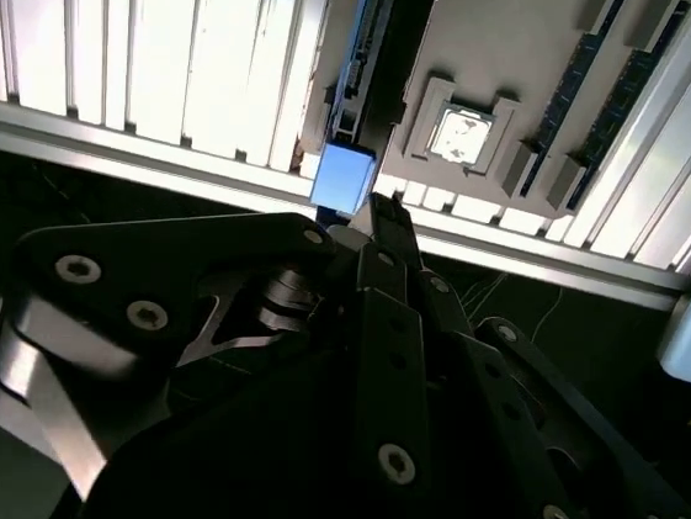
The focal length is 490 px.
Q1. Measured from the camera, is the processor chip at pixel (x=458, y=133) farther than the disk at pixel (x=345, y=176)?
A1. Yes

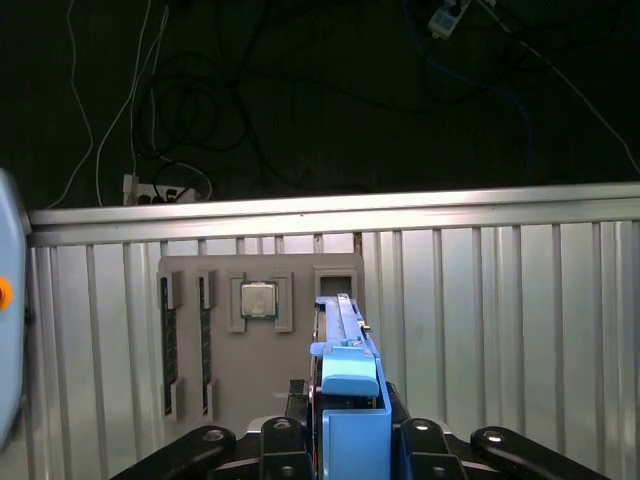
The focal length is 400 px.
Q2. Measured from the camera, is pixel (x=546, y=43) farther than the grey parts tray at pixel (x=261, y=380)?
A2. Yes

